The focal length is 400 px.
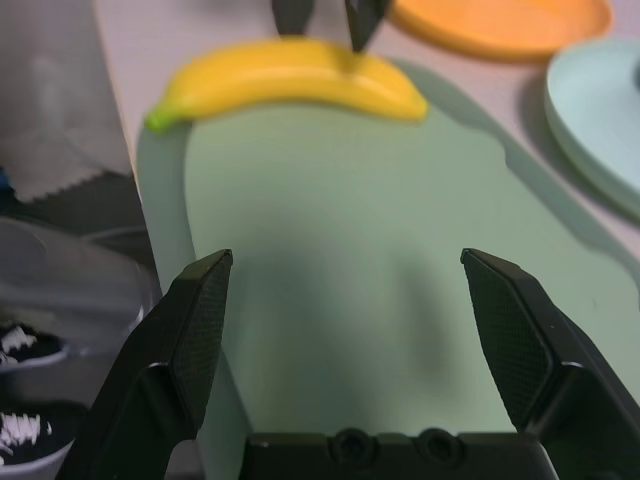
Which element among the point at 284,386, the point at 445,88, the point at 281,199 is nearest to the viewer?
the point at 284,386

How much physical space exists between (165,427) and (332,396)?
0.086m

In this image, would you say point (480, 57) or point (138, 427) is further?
point (480, 57)

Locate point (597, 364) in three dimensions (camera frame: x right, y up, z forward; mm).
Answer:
(53, -24, 73)

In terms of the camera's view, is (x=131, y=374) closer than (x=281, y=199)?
Yes

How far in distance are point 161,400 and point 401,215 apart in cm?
16.3

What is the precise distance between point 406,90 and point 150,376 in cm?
22.4

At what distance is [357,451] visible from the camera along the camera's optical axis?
6.1cm

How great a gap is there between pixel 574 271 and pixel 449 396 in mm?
100

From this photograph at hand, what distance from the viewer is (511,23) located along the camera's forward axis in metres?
0.353

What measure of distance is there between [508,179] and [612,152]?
8.1cm

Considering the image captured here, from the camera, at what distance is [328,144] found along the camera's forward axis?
24.5 centimetres

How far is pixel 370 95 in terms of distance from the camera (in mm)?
244

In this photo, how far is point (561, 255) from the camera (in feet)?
0.674

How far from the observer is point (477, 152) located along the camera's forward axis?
0.249 m

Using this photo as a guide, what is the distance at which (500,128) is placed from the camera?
0.266m

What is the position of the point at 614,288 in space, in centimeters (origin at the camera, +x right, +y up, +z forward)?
(15.0, -2.4, 19.5)

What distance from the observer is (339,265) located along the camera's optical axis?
0.635 ft

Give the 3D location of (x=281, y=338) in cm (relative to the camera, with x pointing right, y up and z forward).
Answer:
(-1.4, -4.2, 16.9)

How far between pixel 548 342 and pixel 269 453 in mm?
58

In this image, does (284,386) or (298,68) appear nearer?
(284,386)

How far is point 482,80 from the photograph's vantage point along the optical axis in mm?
301

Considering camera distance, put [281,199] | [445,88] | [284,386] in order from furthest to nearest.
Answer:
1. [445,88]
2. [281,199]
3. [284,386]
